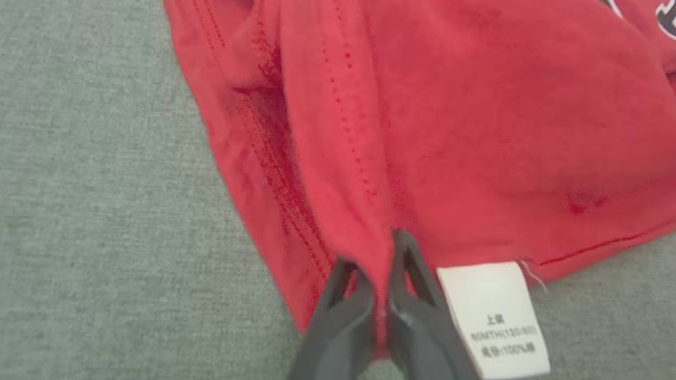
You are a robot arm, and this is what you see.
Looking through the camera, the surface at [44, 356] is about 4.0in away.
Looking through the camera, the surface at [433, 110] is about 5.2in away.
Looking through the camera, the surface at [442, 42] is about 5.0in away.
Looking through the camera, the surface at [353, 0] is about 4.5in away.
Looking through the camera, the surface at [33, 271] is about 4.4in away.
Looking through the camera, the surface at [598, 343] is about 4.9in away.
